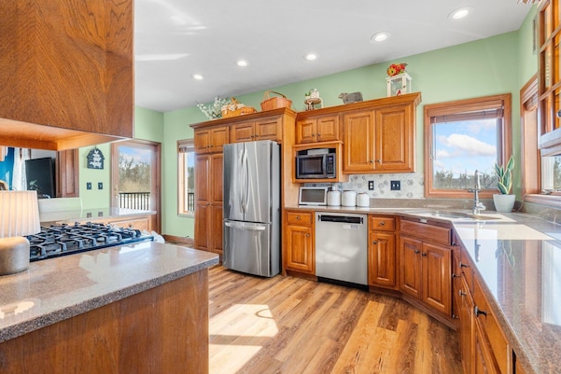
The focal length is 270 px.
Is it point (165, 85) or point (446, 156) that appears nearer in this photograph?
point (446, 156)

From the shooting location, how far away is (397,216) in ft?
8.82

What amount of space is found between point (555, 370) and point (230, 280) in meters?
3.12

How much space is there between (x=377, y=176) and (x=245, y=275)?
2.06 meters

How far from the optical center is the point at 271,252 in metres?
3.29

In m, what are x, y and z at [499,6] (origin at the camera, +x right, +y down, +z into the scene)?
(1.84, -1.52, 2.23)

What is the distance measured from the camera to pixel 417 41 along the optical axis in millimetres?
2782

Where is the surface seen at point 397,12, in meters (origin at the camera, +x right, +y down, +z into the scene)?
(1.01, -1.51, 2.31)

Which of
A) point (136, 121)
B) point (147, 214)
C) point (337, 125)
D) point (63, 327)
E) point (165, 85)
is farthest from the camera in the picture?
point (136, 121)

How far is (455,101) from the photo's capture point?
2.88 metres

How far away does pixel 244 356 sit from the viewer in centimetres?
184

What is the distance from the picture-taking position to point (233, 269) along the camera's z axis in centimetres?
355

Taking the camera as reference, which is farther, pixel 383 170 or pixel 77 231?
pixel 383 170

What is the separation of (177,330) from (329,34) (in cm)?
275

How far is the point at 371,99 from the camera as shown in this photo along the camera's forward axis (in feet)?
10.7

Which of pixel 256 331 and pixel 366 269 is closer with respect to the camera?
pixel 256 331

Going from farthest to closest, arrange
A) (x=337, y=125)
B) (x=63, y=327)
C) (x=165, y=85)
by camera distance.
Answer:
(x=165, y=85) → (x=337, y=125) → (x=63, y=327)

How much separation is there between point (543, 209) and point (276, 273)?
2613 mm

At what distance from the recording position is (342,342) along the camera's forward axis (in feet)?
6.50

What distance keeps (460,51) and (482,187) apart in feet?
4.78

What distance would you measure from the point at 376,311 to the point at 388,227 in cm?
80

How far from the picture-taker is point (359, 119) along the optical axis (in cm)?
314

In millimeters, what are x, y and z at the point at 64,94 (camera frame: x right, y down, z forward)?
(-670, -288, 837)
